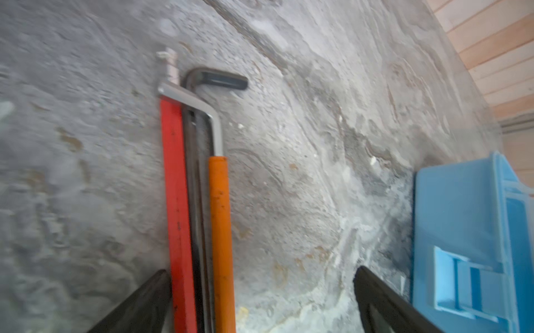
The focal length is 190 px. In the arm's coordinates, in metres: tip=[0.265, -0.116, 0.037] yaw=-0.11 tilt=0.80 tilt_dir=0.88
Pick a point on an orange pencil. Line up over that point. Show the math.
Orange pencil: pixel (221, 231)
Spot straight below the gripper: (237, 264)
Gap right in the image ≈ -0.014 m
Gap up in the image ≈ 0.021 m
Image right, in the arm's axes = (cos(yaw), sin(yaw)) = (cos(-0.11), sin(-0.11)) = (0.994, -0.110)
Image up, in the arm's axes = (-sin(yaw), cos(yaw)) = (0.110, 0.994)
Move = gap right × image right + gap up × image up = -0.014 × (0.994, -0.110) + 0.021 × (0.110, 0.994) = (-0.012, 0.022) m
Goal = tip + move = (0.265, -0.116) + (-0.012, 0.022) = (0.253, -0.094) m
Distance to move = √((-0.012)² + 0.022²) = 0.025 m
Lined up before moving (within 0.02 m)? 0.025 ≥ 0.02, so no
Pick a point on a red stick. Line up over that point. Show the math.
Red stick: pixel (174, 201)
Spot straight below the gripper: (237, 264)
Gap right in the image ≈ -0.039 m
Gap up in the image ≈ 0.037 m
Image right, in the arm's axes = (cos(yaw), sin(yaw)) = (cos(-0.11), sin(-0.11)) = (0.994, -0.110)
Image up, in the arm's axes = (-sin(yaw), cos(yaw)) = (0.110, 0.994)
Move = gap right × image right + gap up × image up = -0.039 × (0.994, -0.110) + 0.037 × (0.110, 0.994) = (-0.035, 0.041) m
Goal = tip + move = (0.265, -0.116) + (-0.035, 0.041) = (0.230, -0.075) m
Distance to move = √((-0.035)² + 0.041²) = 0.054 m
Lined up before moving (within 0.02 m)? 0.054 ≥ 0.02, so no
